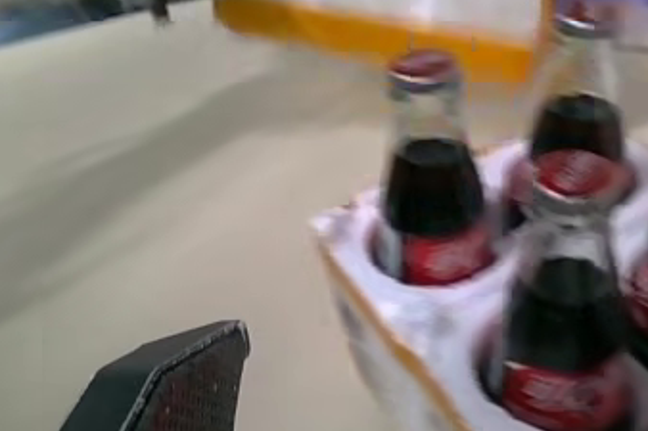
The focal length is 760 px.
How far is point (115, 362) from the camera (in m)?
0.08
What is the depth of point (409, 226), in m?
0.31
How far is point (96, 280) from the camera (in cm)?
48.0
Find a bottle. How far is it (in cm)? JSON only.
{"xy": [434, 228], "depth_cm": 30.5}
